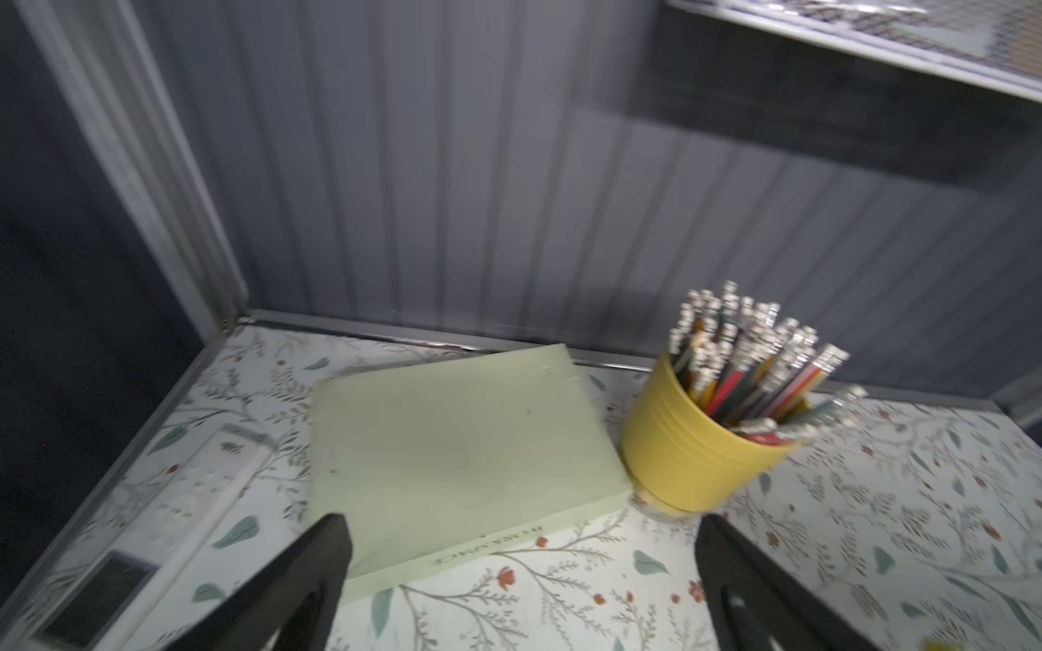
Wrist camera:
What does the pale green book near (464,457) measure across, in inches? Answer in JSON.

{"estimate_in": 6.9}

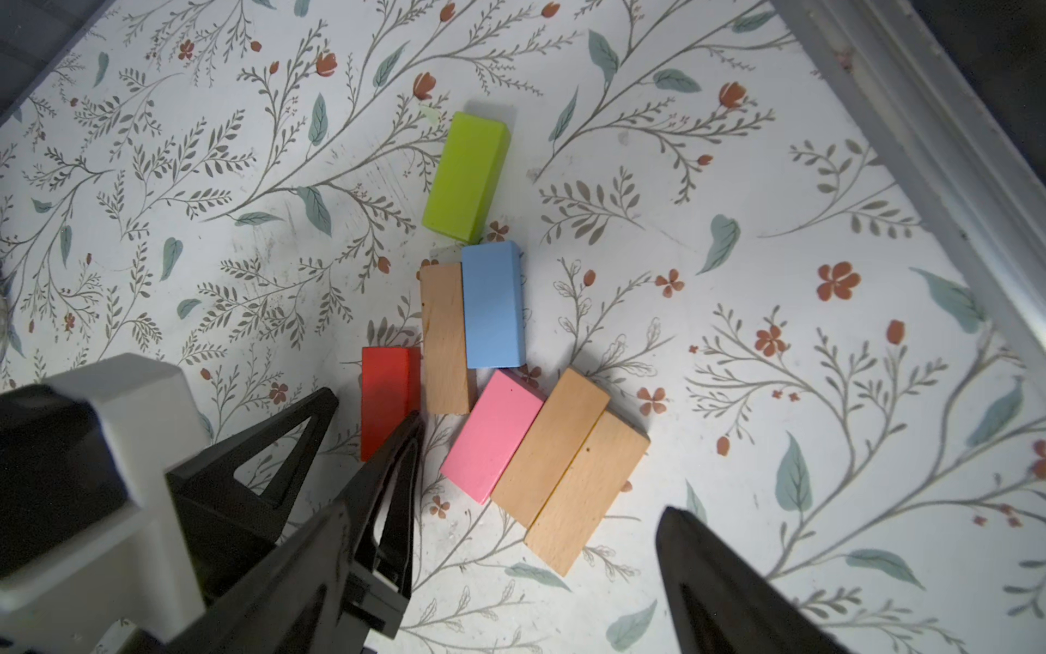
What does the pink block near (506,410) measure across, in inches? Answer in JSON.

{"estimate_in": 1.1}

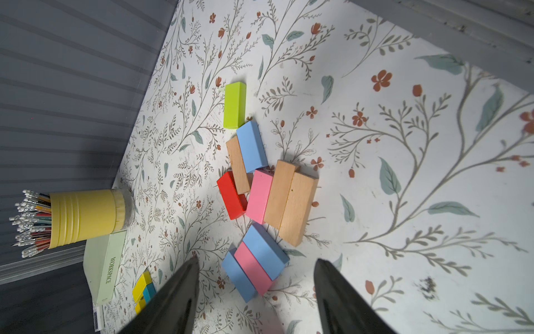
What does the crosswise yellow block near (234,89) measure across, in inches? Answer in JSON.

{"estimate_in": 1.3}

